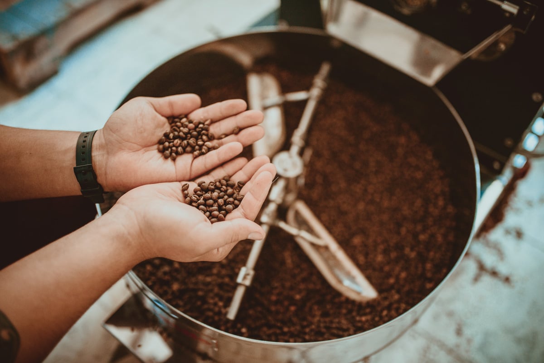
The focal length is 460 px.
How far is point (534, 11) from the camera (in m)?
0.42
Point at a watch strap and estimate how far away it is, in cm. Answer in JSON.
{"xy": [87, 168], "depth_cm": 44.2}
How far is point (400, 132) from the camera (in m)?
0.64
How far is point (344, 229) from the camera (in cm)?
56.8
